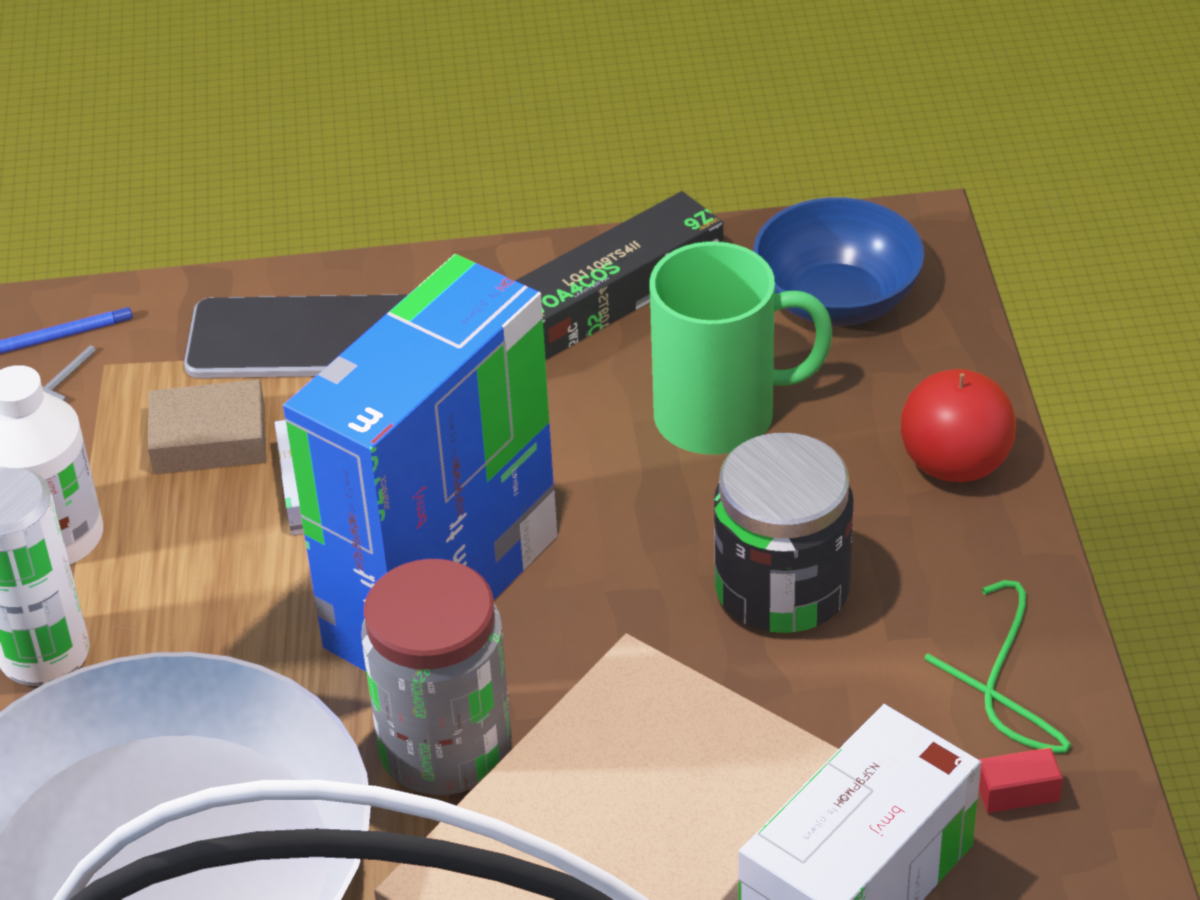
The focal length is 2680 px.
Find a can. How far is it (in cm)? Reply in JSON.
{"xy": [36, 585], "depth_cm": 149.4}
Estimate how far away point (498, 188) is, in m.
3.09
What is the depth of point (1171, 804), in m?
2.43
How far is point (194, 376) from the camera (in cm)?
173.4
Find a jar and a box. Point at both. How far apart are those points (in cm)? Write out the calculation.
Jar: pixel (783, 532), depth ≈ 150.0 cm
Box: pixel (206, 426), depth ≈ 167.0 cm
Difference in the image plane ≈ 35.4 cm
Depth difference = 167.0 − 150.0 = 17.0 cm
Straight-line distance = √(difference in the image plane² + depth difference²) = √(35.4² + 17.0²) = 39.3 cm
